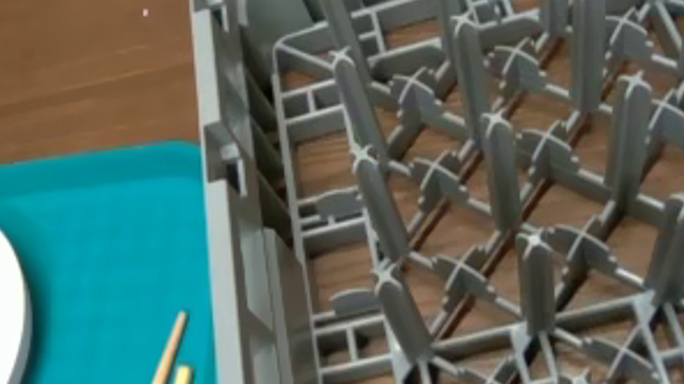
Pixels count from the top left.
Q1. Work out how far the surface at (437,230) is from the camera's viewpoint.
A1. 36.4cm.

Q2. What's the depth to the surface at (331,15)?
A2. 39.6cm.

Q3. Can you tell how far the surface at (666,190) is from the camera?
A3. 34.5cm.

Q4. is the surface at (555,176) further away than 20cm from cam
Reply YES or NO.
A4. YES.

